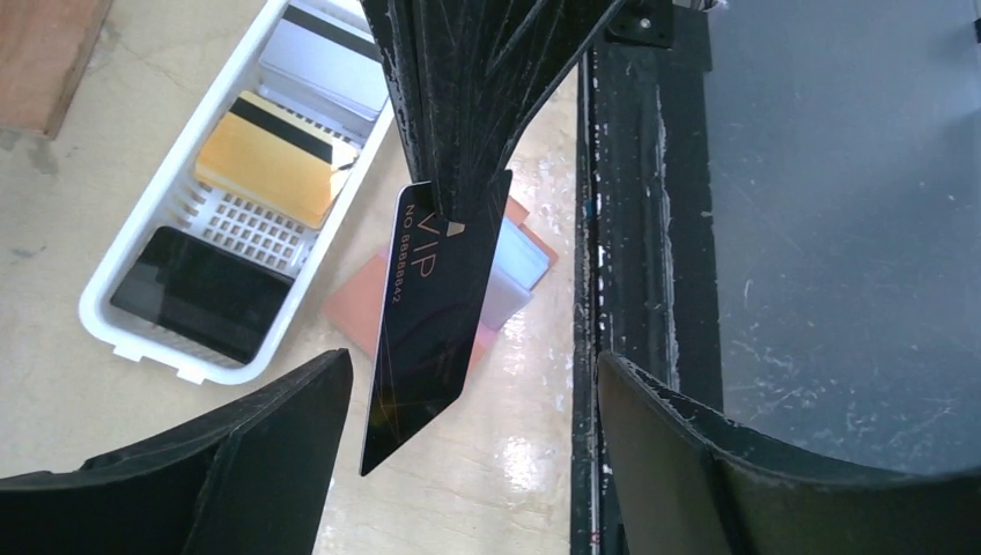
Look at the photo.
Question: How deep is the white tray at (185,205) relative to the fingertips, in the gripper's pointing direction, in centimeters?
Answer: 17.5

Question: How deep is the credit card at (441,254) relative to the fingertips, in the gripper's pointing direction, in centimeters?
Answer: 0.7

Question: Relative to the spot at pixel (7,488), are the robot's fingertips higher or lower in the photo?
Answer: higher

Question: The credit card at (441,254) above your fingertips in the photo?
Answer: yes

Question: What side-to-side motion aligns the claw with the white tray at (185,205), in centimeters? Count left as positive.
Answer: +19.8

